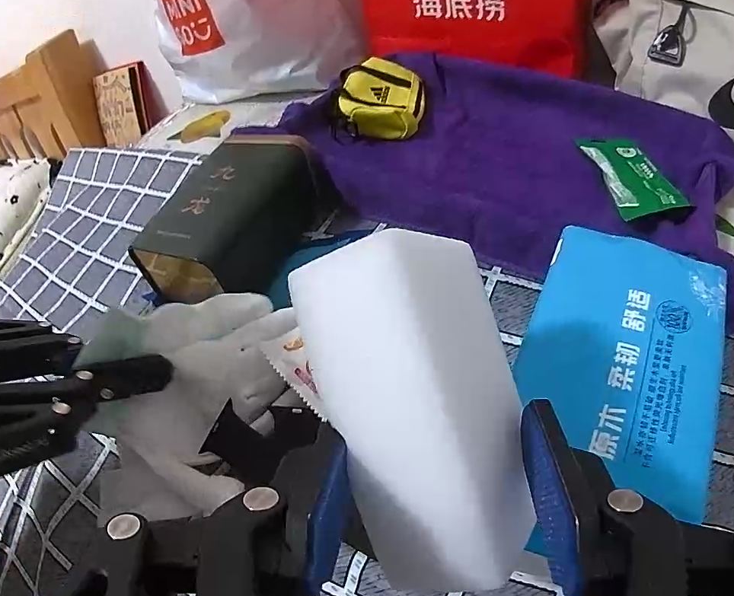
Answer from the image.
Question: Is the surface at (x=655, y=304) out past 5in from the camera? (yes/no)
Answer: Yes.

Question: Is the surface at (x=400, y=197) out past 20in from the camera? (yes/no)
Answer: No.

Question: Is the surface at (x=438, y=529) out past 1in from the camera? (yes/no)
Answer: Yes.

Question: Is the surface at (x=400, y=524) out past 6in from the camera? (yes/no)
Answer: No.

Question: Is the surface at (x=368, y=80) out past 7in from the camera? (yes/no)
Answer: Yes.

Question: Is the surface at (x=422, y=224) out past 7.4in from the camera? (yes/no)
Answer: Yes.

